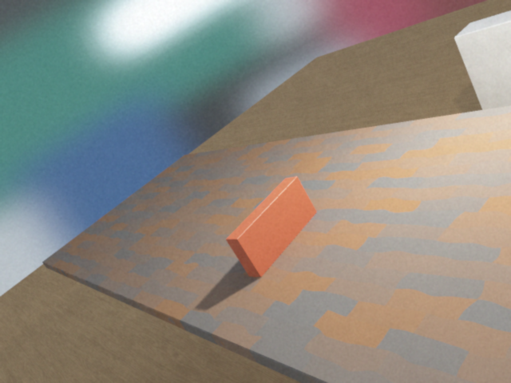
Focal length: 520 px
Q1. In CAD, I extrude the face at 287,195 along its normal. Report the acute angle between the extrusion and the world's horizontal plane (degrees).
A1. 1 deg

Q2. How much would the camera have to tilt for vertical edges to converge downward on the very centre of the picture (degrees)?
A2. 71 deg

